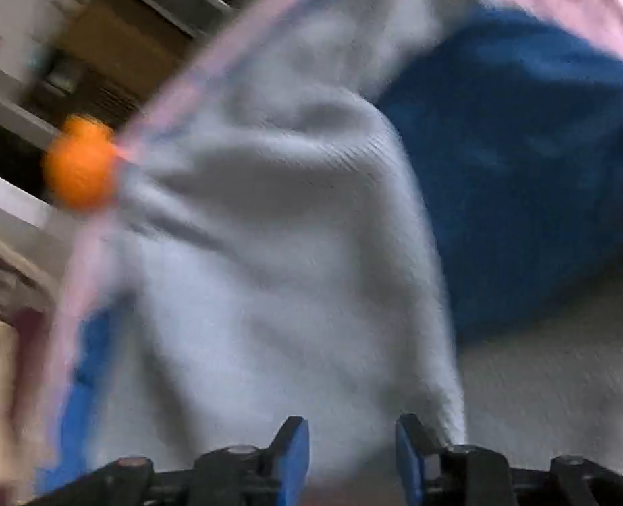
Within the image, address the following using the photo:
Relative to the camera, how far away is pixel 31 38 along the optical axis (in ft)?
7.518

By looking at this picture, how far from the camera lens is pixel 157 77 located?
87.68 inches

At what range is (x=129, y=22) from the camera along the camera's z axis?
210.0cm

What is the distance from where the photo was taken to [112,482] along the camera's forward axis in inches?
3.04

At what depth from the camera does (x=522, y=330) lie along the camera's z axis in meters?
0.167

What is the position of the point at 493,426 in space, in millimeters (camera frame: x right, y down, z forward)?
(62, 59, 157)

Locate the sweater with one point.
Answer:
(265,282)

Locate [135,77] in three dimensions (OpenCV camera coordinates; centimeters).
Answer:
(-84.8, -84.8, 220.8)

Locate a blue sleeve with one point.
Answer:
(535, 167)

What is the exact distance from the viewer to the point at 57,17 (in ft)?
7.272

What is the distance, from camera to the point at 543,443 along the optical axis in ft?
0.474

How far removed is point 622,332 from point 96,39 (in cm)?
246.6

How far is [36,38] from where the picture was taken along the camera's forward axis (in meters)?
2.288
